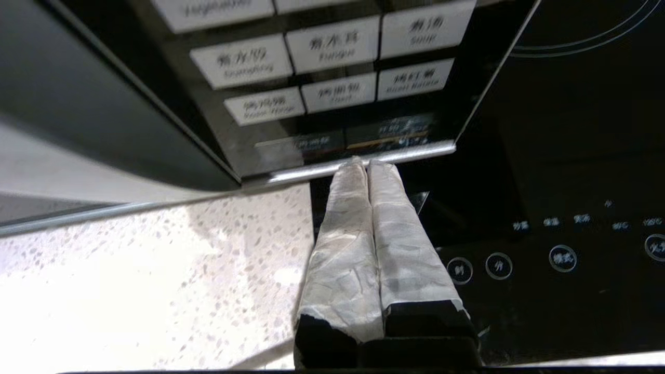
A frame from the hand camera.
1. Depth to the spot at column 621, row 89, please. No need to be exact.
~19 centimeters
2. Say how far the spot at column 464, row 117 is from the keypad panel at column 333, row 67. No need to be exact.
~7 centimeters
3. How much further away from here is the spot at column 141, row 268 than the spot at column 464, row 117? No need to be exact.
~5 centimeters
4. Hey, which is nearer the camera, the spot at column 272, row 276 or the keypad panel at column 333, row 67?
the keypad panel at column 333, row 67
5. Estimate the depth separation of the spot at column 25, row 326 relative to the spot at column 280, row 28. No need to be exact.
~11 centimeters
